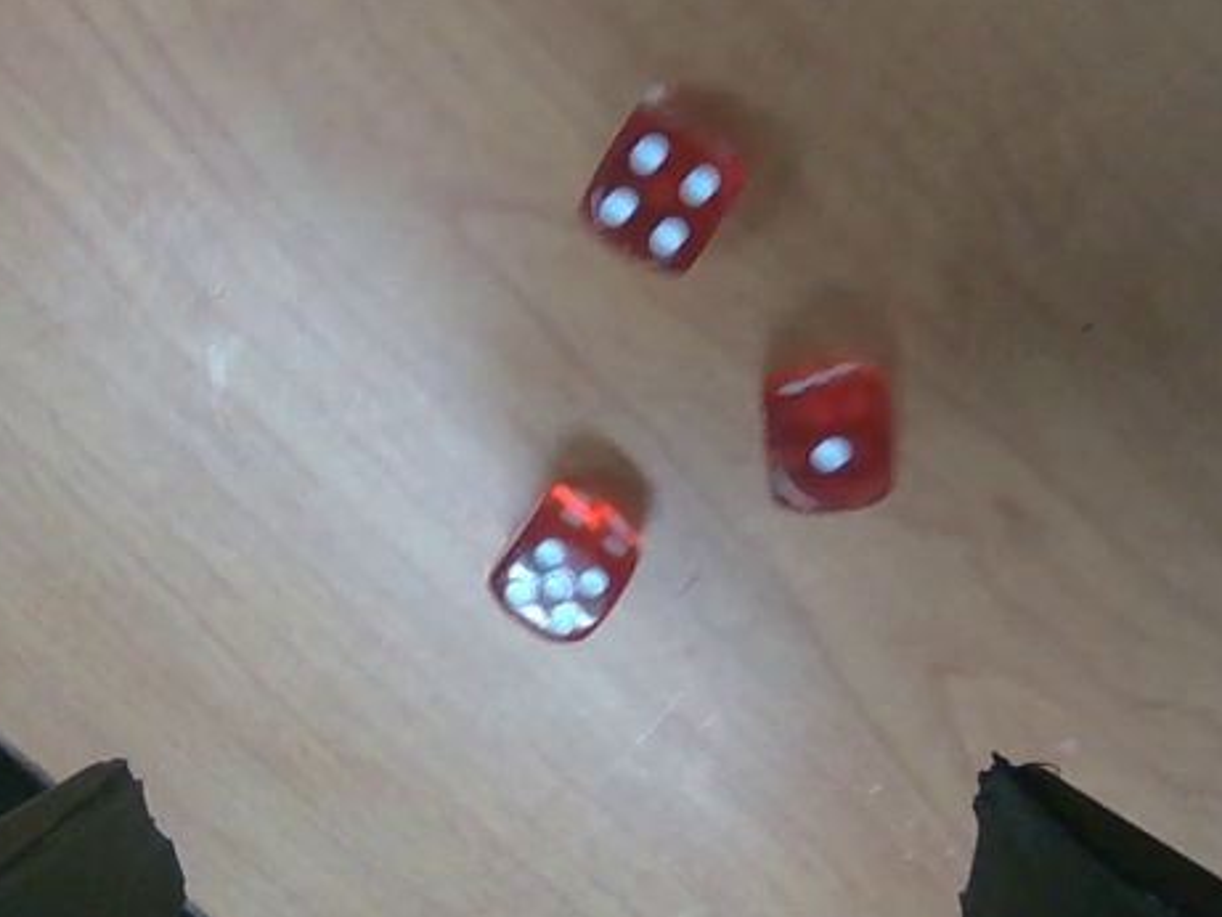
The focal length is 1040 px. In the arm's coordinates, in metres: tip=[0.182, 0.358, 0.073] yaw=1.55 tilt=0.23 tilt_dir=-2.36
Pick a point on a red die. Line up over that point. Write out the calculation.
Red die: pixel (565, 568)
Where the gripper would land: (622, 606)
Gap right in the image ≈ -0.007 m
Gap up in the image ≈ 0.005 m
Image right, in the arm's axes = (cos(yaw), sin(yaw)) = (cos(1.55), sin(1.55)) = (0.021, 1.000)
Image up, in the arm's axes = (-sin(yaw), cos(yaw)) = (-1.000, 0.021)
Move = gap right × image right + gap up × image up = -0.007 × (0.021, 1.000) + 0.005 × (-1.000, 0.021) = (-0.005, -0.007) m
New position = tip + move = (0.182, 0.358) + (-0.005, -0.007) = (0.177, 0.351) m
Distance to move = √((-0.005)² + (-0.007)²) = 0.009 m
Lined up already (within 0.02 m)? 0.009 < 0.02, so yes
